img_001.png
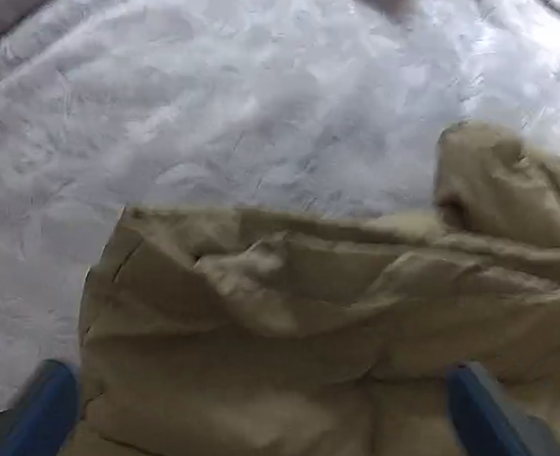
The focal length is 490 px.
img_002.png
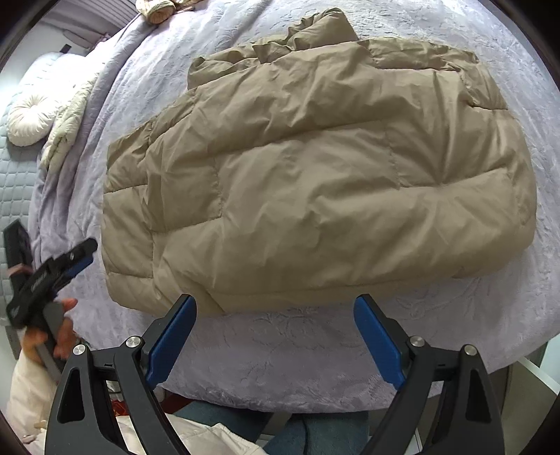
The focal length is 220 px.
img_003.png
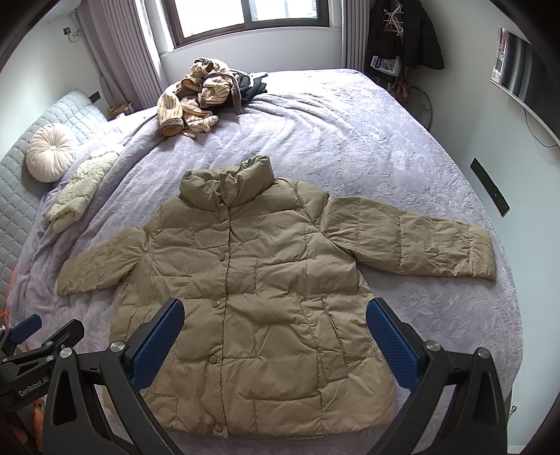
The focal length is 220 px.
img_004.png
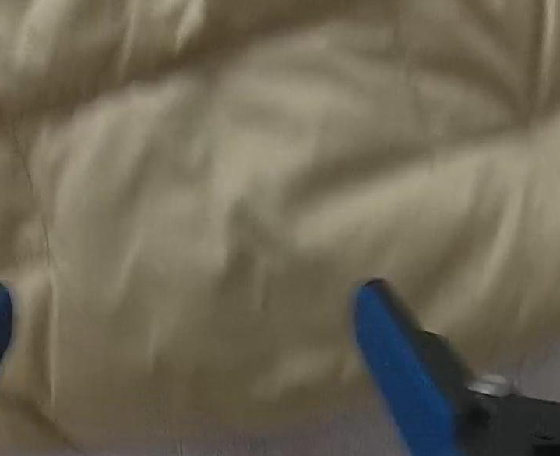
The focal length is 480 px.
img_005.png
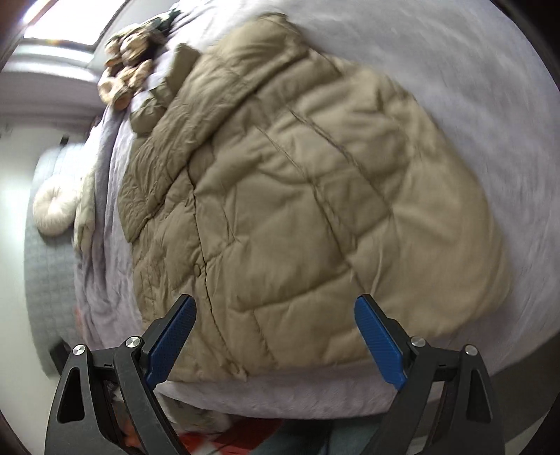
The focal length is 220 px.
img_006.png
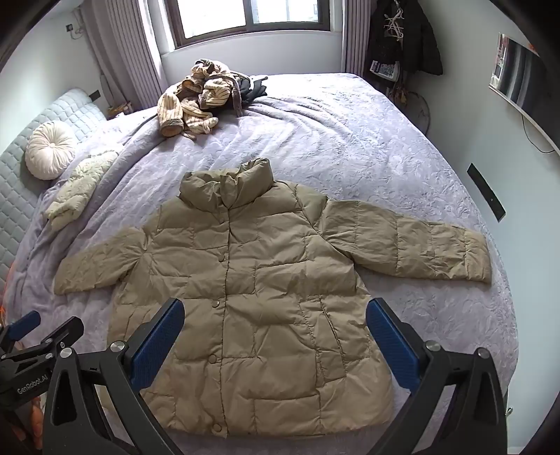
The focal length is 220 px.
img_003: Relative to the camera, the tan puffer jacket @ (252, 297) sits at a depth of 370 millimeters.
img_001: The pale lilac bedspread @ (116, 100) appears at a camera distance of 360 millimeters.
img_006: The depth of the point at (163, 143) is 800 millimeters.
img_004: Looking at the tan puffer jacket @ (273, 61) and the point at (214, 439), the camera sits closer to the tan puffer jacket @ (273, 61).
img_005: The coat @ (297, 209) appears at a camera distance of 170 millimeters.
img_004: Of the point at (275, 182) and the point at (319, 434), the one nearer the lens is the point at (275, 182).
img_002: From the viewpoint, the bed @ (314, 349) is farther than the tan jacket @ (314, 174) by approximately 49 millimeters.
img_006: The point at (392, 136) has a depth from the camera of 648 millimeters.
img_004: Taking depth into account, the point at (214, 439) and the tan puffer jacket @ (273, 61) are 174 millimeters apart.
